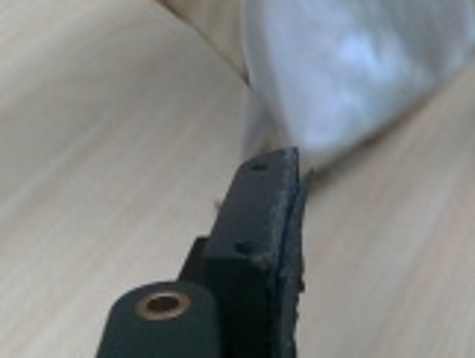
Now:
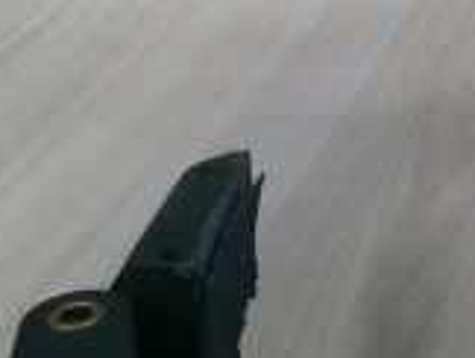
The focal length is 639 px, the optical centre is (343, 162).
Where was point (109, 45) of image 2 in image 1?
[167, 166]
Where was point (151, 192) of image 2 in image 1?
hidden
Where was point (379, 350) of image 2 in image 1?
out of view
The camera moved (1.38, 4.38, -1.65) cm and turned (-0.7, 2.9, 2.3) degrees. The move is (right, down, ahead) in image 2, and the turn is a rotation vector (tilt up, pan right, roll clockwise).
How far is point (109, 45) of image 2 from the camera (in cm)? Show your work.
Same point in image 1: (167, 166)
Lens distortion: small
With the camera's turn undone = (167, 166) rotated by (0.7, -2.9, -2.3) degrees = (132, 166)
Disparity in y = 166 - 45 = 121 px
Pixels from centre = 166 - 162 = 4 px
Depth = (focal length * move down - pixels from centre * move ahead) / disparity = (639 * 4.38 - 4 * (-1.65)) / 121 = (2798.82 - (-6.6)) / 121 = 2805.42 / 121 = 23.2 cm
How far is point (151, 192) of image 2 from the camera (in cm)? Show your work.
Same point in image 1: hidden, so can't triangulate
Depth by eye ≈ 19.2 cm
